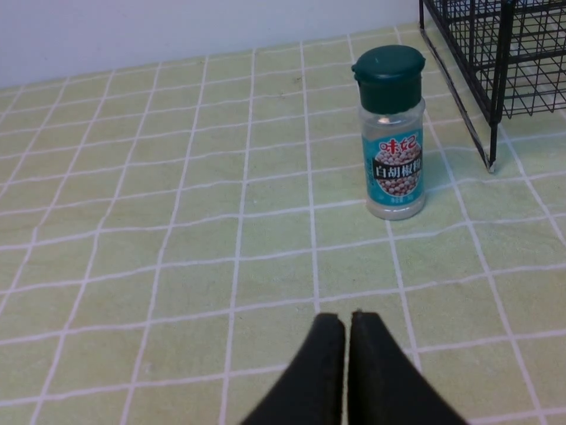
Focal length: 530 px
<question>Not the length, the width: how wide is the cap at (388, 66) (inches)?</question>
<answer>1.3 inches</answer>
